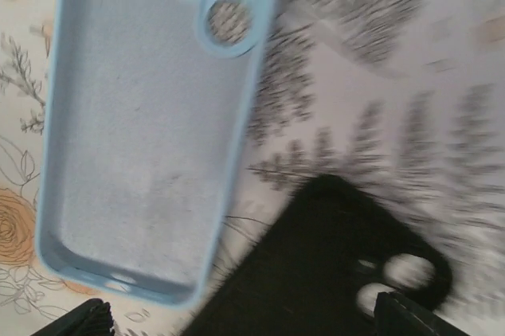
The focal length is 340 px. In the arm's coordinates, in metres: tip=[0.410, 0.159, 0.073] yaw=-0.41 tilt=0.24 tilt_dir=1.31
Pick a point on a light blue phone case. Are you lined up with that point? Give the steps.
Light blue phone case: pixel (154, 85)
Going straight down, the gripper lands at: (252, 246)
Offset right in the picture: about -0.038 m
Offset up in the picture: about 0.067 m
Picture right, in the arm's axes = (cos(yaw), sin(yaw)) = (cos(-0.41), sin(-0.41)) = (0.917, -0.399)
Picture up, in the arm's axes = (-sin(yaw), cos(yaw)) = (0.399, 0.917)
Move = offset right * picture right + offset up * picture up = -0.038 * (0.917, -0.399) + 0.067 * (0.399, 0.917) = (-0.008, 0.077) m
New position = tip + move = (0.410, 0.159) + (-0.008, 0.077) = (0.402, 0.236) m
Distance to move = sqrt((-0.008)^2 + 0.077^2) = 0.077 m
Lined up (within 0.02 m)? 0.077 >= 0.02, so no
